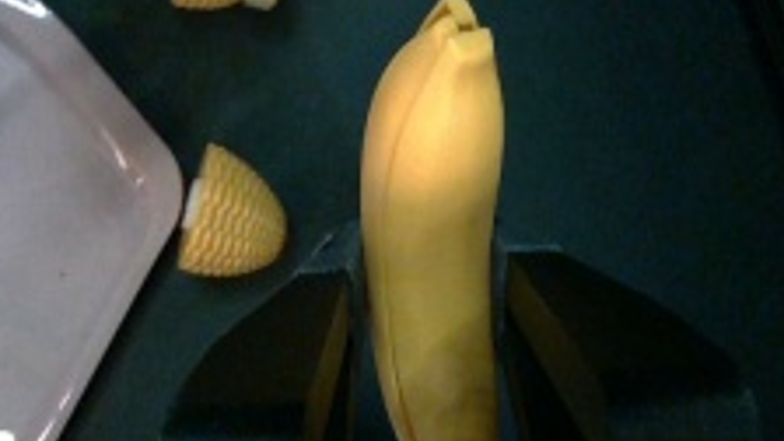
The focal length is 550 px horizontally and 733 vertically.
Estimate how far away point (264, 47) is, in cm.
24.2
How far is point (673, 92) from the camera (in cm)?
27.9
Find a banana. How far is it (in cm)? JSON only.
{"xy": [432, 344], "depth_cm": 11.7}
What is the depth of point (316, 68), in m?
0.246
